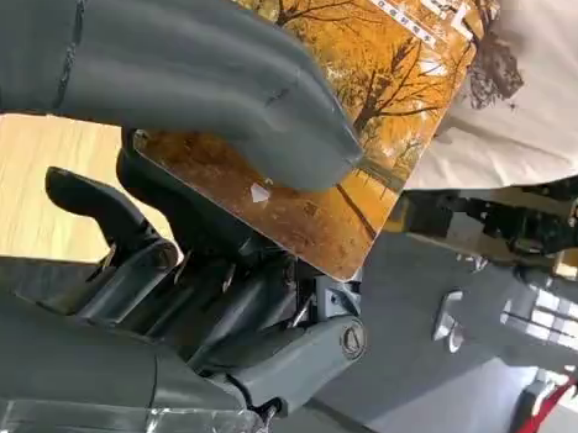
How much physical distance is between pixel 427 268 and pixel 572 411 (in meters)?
4.683

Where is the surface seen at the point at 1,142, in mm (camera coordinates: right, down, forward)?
(-202, -52, 391)

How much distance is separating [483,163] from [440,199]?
6.067ft

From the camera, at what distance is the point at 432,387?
12.336 ft

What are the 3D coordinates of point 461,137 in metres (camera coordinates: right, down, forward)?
(0.284, -0.130, 0.868)

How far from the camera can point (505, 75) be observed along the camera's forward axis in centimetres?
82.0

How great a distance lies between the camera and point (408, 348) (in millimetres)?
3187

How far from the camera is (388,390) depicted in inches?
122.12

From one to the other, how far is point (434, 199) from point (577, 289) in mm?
902

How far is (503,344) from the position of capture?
3272mm

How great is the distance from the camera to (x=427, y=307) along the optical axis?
3.269 metres

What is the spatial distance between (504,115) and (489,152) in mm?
61

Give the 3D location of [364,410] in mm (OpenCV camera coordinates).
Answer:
(423, 1078, 2914)

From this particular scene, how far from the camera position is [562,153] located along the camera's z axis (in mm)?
815

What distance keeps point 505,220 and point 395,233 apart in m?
0.642

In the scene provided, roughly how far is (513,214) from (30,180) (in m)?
2.019

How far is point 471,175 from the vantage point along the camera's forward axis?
87.7 cm

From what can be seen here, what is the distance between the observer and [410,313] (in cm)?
307.7
